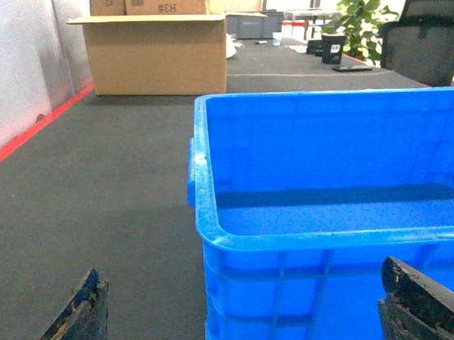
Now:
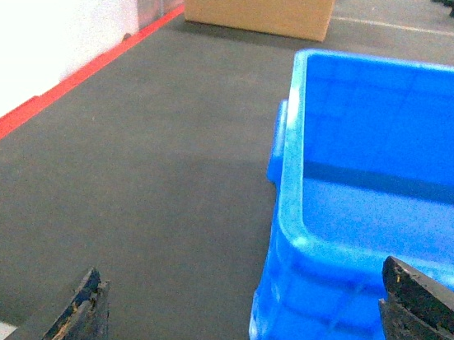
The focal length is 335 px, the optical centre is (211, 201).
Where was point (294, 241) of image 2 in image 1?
[213, 241]
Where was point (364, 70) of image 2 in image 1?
[256, 104]
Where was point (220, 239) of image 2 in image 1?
[162, 281]
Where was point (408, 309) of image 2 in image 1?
on the gripper
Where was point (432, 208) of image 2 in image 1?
[346, 210]
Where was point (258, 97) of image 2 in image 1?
[176, 149]
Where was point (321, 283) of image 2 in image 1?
[250, 278]
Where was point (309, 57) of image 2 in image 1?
[207, 100]
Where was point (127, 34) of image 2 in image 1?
[40, 115]
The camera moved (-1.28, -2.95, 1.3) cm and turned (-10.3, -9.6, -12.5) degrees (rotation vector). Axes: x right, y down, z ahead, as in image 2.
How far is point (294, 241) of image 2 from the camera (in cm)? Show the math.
Match in image 1: (213, 241)
Lens distortion: small
Corrected for the turn = (213, 241) rotated by (10.3, 9.6, 12.5) degrees = (267, 187)
Disparity in y = 187 − 241 = -54 px
Pixels from centre = 187 − 201 = -14 px
Depth = (focal length × move down − pixels from centre × move ahead) ÷ disparity = (335 × (-2.95) − (-14) × 1.3) ÷ (-54) = (-988.25 − (-18.2)) ÷ (-54) = -970.05 ÷ (-54) = 18.0 cm
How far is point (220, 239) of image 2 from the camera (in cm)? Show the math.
Match in image 1: (162, 281)
Lens distortion: small
Corrected for the turn = (162, 281) rotated by (10.3, 9.6, 12.5) degrees = (210, 213)
Disparity in y = 213 − 239 = -26 px
Pixels from centre = 213 − 201 = 12 px
Depth = (focal length × move down − pixels from centre × move ahead) ÷ disparity = (335 × (-2.95) − 12 × 1.3) ÷ (-26) = (-988.25 − 15.6) ÷ (-26) = -1003.85 ÷ (-26) = 38.6 cm
